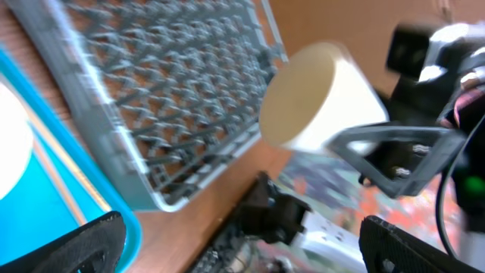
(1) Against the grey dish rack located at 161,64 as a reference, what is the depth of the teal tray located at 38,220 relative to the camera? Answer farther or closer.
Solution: closer
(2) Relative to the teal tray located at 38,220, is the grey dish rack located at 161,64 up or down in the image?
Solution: up
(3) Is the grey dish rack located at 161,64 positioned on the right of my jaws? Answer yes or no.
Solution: no
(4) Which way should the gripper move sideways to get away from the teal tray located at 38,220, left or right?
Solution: right
